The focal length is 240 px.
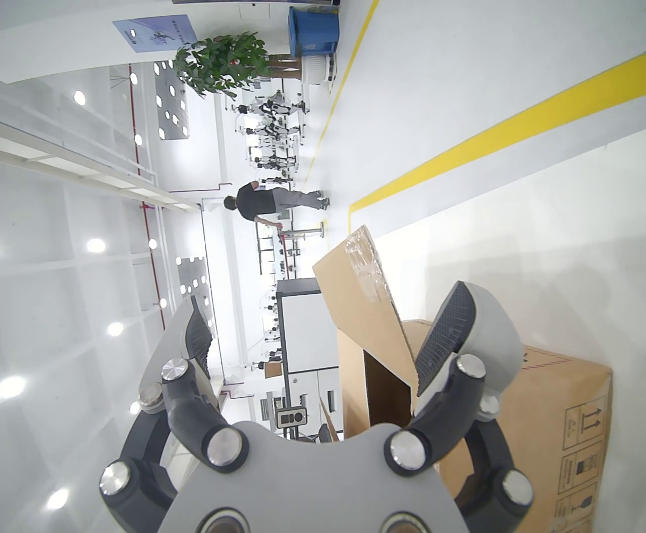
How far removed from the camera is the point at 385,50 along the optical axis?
176.1cm

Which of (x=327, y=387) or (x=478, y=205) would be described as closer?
(x=478, y=205)

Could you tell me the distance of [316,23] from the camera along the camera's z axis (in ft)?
8.28

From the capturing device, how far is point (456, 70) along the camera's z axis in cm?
112.4

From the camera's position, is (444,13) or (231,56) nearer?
(444,13)

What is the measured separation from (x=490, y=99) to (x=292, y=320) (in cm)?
121.1

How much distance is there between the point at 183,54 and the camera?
8.598 feet

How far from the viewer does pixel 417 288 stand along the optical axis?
1.614 feet

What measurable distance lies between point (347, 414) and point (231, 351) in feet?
22.93

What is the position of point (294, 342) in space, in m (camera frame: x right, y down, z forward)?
(-0.114, 0.304, 0.975)

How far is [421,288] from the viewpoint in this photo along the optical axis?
1.561ft

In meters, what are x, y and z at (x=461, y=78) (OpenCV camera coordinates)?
(0.644, -0.886, 1.099)

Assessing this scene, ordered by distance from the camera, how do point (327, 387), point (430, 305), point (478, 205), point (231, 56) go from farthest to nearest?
point (231, 56)
point (327, 387)
point (430, 305)
point (478, 205)

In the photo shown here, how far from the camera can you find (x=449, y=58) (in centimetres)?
115.4

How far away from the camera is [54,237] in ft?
11.71

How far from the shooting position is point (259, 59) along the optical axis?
8.298 feet

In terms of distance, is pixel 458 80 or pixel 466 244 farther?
pixel 458 80

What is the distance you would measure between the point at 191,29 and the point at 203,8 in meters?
0.35

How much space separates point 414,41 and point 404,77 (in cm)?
19.5

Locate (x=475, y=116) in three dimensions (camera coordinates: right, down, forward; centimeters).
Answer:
(65.7, -65.6, 103.4)

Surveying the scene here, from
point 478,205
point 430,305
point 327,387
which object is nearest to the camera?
point 478,205

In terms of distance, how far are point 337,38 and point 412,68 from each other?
1.85m

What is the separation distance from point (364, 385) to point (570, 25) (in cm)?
115.1
